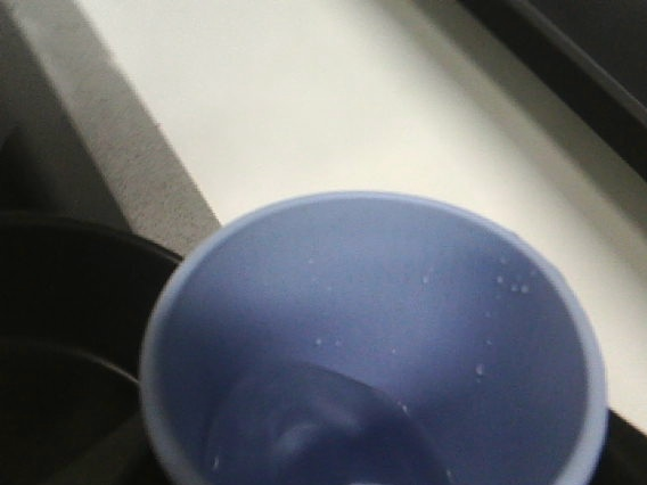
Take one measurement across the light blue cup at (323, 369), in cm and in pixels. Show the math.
Real size ≈ 7.1 cm
Edge pixels: (141, 369), (603, 369)
Size in pixels = 603 - 141 = 462 px
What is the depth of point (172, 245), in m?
0.49
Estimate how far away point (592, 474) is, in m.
0.08
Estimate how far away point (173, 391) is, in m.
0.09
